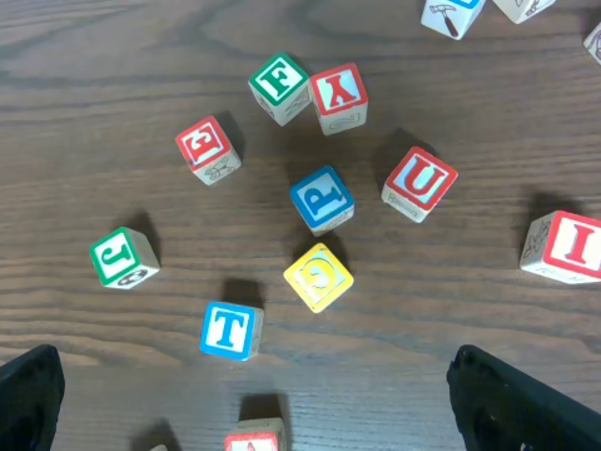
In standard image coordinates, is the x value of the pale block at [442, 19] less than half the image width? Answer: no
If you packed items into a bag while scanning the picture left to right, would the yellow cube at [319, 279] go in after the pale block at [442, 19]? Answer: no
